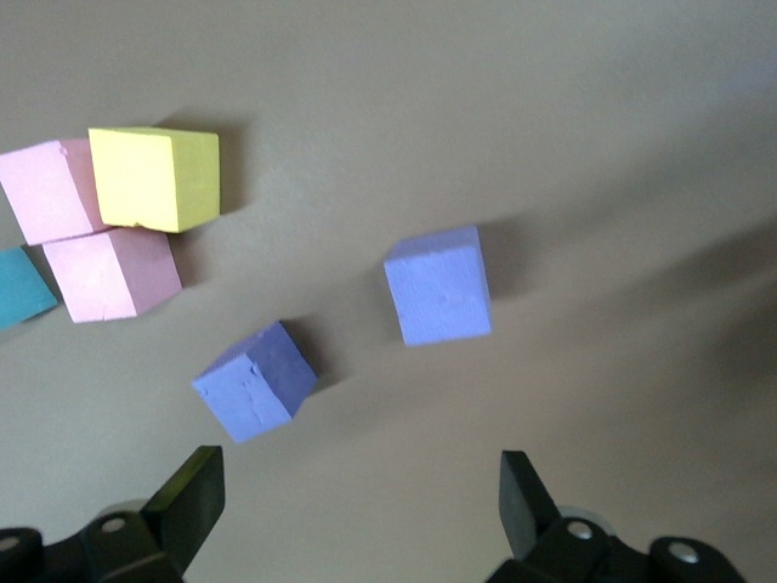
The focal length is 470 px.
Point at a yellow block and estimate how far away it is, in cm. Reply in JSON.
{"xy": [154, 173], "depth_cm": 30.7}
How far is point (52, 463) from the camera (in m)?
0.508
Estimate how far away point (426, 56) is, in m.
0.308
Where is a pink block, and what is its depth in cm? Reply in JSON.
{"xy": [46, 179], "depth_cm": 32.2}
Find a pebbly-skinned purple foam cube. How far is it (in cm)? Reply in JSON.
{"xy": [435, 272], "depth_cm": 29.5}
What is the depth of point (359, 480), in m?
0.439
